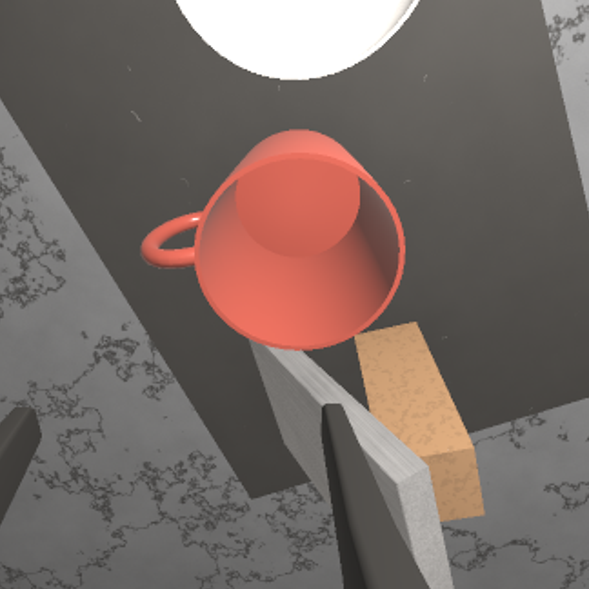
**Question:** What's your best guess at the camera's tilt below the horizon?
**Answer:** 65°

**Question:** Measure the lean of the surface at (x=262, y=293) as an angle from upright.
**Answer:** 2°

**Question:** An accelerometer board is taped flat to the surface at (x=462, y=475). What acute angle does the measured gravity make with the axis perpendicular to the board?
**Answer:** 0°

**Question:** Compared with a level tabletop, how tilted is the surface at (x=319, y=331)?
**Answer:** 88°

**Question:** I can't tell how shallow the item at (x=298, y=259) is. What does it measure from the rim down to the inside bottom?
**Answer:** 11.6 cm

